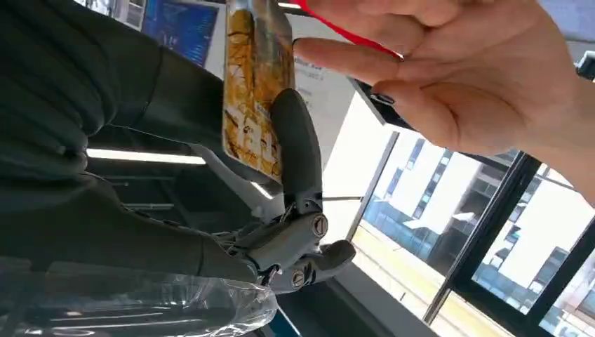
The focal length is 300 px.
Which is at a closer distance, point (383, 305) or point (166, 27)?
point (383, 305)

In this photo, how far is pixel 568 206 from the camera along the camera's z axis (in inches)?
104.54

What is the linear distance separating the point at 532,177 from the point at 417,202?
1212 mm

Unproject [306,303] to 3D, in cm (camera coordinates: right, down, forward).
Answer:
(10.8, 162.3, 369.2)

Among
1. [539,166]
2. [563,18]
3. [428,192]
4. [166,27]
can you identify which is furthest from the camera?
[166,27]

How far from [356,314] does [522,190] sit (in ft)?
6.71

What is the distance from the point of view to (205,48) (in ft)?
16.61

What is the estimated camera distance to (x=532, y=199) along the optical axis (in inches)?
111.35

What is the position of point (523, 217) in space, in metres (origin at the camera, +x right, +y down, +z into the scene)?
(2.151, 0.444, 2.863)

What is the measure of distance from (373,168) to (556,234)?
1856 mm

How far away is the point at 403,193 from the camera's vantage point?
3796mm

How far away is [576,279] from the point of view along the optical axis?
2537 mm

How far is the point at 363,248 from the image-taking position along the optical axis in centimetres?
415.0

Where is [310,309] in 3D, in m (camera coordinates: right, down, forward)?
(0.149, 1.676, 3.656)

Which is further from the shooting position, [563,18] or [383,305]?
[383,305]

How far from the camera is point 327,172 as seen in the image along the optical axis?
315.8 centimetres

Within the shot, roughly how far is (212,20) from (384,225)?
4212 mm

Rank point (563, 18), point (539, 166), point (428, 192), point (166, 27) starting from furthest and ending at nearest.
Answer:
point (166, 27), point (428, 192), point (539, 166), point (563, 18)

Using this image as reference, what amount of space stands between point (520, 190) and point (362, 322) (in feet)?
6.63

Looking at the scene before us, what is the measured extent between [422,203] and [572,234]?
1.37 metres

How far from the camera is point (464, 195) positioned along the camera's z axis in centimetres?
332.2

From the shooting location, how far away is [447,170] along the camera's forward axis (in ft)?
11.36
